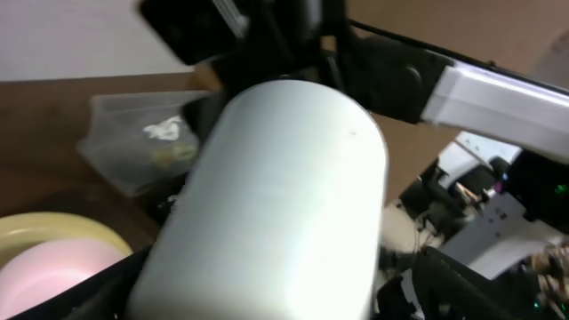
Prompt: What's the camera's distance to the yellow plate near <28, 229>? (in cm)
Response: Approximately 33.3 centimetres

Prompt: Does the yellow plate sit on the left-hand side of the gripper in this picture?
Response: Yes

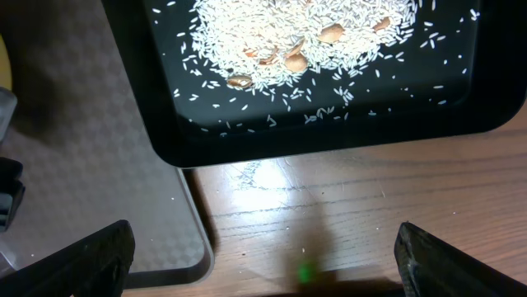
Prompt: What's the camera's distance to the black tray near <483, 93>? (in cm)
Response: Approximately 20.4 centimetres

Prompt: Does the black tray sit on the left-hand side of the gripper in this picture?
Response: No

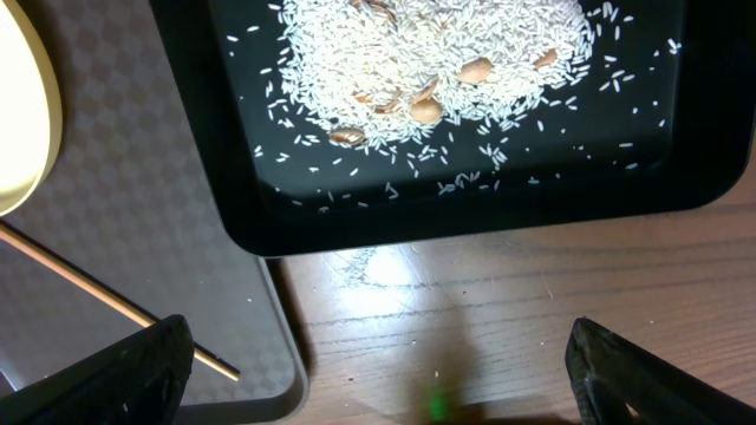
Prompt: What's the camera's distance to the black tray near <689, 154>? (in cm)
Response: Approximately 20.8 centimetres

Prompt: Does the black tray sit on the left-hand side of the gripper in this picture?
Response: No

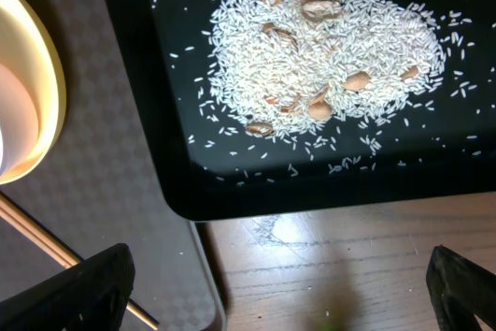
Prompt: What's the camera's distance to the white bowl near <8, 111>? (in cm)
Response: Approximately 21.9 centimetres

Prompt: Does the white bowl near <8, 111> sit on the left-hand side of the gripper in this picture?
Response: Yes

